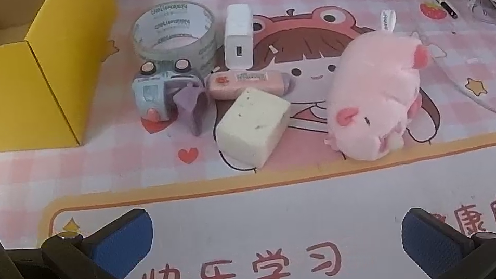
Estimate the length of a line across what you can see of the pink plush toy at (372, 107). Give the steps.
True size ≈ 10.5 cm
Opposite edges: (363, 160), (386, 32)
Size in the image = sqrt((386 - 363)^2 + (160 - 32)^2) = 130 px
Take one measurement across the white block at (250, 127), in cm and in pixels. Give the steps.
True size ≈ 6.0 cm
Opposite edges: (234, 158), (269, 93)
Size in the image = sqrt((269 - 234)^2 + (158 - 93)^2) = 74 px
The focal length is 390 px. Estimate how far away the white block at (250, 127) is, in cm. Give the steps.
Distance from the camera = focal length * true size / size in the image = 390 * 6.0 / 74 = 31.6 cm
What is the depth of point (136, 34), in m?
0.360
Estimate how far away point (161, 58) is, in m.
0.334
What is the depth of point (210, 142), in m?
0.323
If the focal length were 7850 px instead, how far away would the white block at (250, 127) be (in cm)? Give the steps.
Distance from the camera = focal length * true size / size in the image = 7850 * 6.0 / 74 = 636.5 cm
